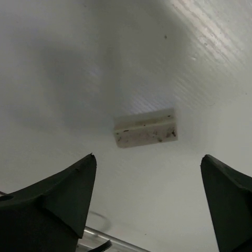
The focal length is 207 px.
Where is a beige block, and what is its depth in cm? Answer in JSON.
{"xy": [144, 127], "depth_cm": 17.3}
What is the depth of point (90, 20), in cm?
13.5
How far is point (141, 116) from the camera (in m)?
0.177
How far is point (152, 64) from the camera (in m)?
0.153
